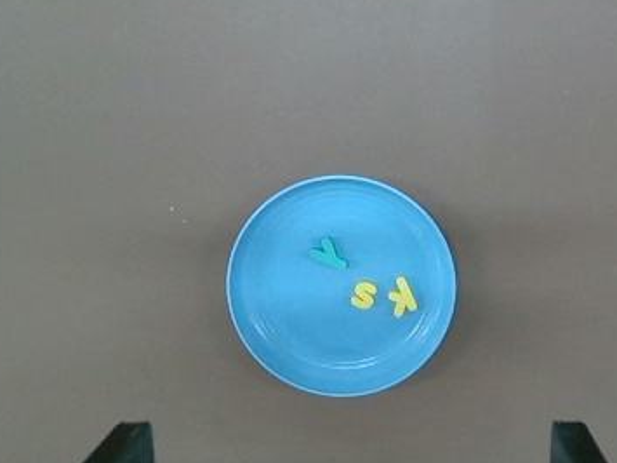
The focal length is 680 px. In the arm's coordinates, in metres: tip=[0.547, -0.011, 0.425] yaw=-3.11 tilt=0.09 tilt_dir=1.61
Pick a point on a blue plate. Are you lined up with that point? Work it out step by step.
Blue plate: at (343, 277)
Where the gripper would land: (384, 165)
Offset right in the picture ≈ -0.038 m
Offset up in the picture ≈ -0.099 m
Picture right, in the arm's axes = (cos(yaw), sin(yaw)) = (cos(-3.11), sin(-3.11)) = (-1.000, -0.032)
Picture up, in the arm's axes = (-sin(yaw), cos(yaw)) = (0.032, -1.000)
Move = offset right * picture right + offset up * picture up = -0.038 * (-1.000, -0.032) + (-0.099) * (0.032, -1.000) = (0.035, 0.100) m
New position = tip + move = (0.547, -0.011) + (0.035, 0.100) = (0.582, 0.089) m
Distance to move = sqrt(0.035^2 + 0.100^2) = 0.106 m
Lined up (within 0.02 m)? 0.106 >= 0.02, so no
